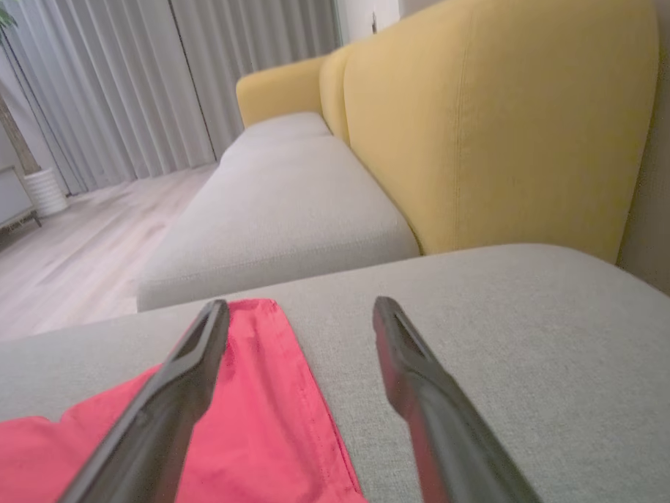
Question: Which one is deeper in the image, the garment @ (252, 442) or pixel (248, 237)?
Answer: pixel (248, 237)

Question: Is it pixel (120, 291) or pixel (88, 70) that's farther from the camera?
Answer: pixel (88, 70)

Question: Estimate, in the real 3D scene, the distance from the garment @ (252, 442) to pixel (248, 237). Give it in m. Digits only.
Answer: 0.49

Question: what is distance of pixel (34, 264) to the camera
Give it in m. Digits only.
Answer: 1.88

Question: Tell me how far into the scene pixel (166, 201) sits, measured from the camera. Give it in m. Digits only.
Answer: 2.60

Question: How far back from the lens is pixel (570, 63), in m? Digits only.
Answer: 0.50

